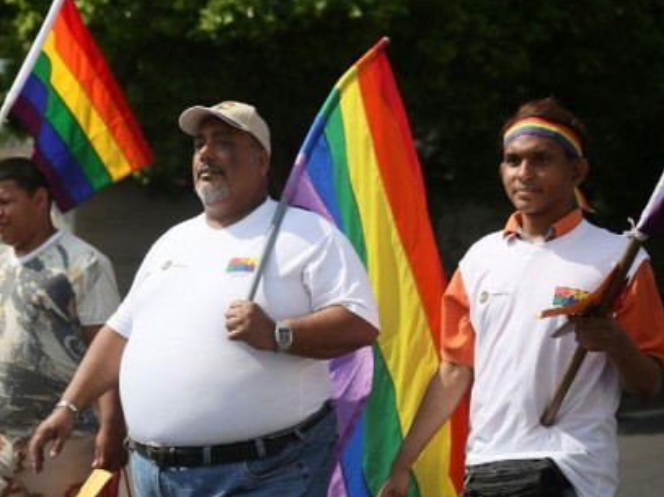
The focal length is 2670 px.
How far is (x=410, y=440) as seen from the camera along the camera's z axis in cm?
782

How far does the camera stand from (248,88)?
84.7 ft

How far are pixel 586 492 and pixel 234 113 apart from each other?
1.58 m

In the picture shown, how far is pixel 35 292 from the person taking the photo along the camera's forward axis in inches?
386

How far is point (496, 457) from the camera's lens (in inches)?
289

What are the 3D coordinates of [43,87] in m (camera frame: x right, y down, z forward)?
(-1.28, -0.72, 11.81)

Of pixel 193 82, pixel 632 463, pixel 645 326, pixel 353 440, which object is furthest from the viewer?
pixel 193 82

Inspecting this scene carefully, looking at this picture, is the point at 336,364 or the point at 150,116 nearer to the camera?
the point at 336,364

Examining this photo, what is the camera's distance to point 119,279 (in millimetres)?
33891

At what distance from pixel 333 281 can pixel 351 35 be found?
15.8 meters

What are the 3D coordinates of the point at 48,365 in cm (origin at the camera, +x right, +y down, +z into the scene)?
(-104, 43, 976)

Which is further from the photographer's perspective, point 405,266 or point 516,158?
point 405,266

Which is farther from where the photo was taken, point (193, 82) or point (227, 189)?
point (193, 82)

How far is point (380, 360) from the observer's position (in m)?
9.21

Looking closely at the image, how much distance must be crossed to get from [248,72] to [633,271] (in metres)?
18.6

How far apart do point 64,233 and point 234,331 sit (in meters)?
3.15

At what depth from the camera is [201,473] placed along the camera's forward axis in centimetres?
741

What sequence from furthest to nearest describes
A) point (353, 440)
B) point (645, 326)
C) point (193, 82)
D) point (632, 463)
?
point (193, 82)
point (632, 463)
point (353, 440)
point (645, 326)

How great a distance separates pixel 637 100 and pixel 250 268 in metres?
22.4

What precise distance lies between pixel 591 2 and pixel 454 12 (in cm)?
281

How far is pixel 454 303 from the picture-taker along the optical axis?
309 inches

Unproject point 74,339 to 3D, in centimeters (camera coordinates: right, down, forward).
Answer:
(-95, 34, 983)

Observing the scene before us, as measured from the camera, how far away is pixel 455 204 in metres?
33.2
